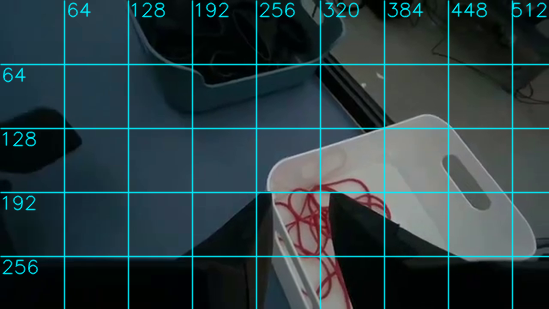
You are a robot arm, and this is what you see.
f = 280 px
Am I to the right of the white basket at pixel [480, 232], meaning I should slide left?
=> No.
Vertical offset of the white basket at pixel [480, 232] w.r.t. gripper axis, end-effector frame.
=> 97 mm down.
